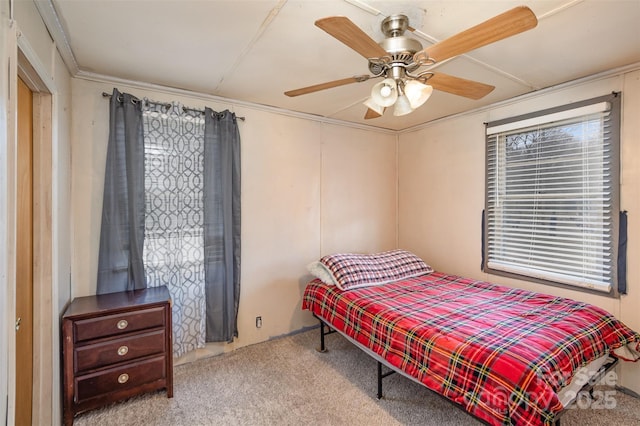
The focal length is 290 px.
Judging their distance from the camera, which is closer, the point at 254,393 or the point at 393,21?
the point at 393,21

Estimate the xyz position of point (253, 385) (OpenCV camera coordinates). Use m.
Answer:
(-0.52, 1.36, 2.31)

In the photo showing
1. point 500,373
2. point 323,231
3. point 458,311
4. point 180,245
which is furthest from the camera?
point 323,231

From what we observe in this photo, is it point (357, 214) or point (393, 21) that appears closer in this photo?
point (393, 21)

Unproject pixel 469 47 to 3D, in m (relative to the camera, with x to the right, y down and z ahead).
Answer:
(0.65, -0.72, 1.28)

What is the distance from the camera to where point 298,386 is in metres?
2.29

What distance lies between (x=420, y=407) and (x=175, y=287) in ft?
6.98

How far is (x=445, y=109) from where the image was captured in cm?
308

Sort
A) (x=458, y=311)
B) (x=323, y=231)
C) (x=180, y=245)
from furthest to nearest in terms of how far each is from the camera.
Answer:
1. (x=323, y=231)
2. (x=180, y=245)
3. (x=458, y=311)

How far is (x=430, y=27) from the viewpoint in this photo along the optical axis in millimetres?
1631

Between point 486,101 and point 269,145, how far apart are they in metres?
2.18

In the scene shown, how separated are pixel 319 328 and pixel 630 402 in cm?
254

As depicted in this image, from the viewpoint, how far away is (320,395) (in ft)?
7.15

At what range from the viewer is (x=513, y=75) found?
7.50 feet

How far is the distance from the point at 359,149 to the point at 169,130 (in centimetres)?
213

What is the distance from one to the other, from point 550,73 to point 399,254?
80.2 inches

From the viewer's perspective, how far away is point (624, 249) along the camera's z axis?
215cm

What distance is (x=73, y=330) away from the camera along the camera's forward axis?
1857mm

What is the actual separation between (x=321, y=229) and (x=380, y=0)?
232 cm

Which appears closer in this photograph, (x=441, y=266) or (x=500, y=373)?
(x=500, y=373)

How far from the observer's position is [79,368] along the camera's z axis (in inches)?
74.2

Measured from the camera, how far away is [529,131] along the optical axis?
2680mm

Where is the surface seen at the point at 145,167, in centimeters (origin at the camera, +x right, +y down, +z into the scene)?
(-143, -37, 240)
